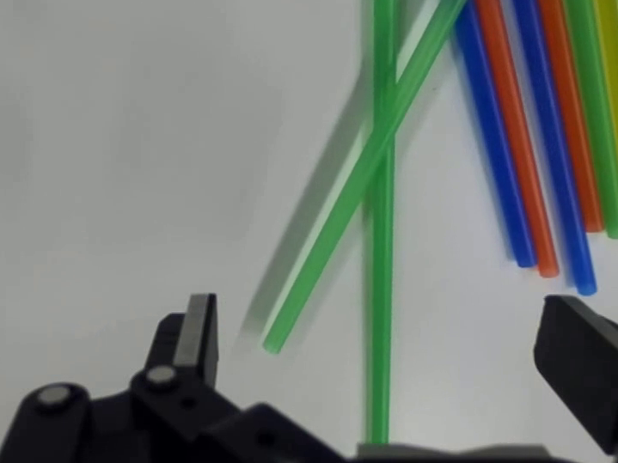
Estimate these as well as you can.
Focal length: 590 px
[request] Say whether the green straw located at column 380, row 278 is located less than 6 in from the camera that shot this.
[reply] no
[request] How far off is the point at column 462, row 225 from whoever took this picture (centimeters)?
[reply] That's 24.5 cm.
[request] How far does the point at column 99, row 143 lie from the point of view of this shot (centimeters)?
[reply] Roughly 20.5 cm.
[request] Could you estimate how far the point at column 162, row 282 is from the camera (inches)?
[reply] Roughly 9.0 in.
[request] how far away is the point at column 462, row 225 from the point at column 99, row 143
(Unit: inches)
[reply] 5.7 in or so.
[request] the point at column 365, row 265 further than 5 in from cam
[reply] yes
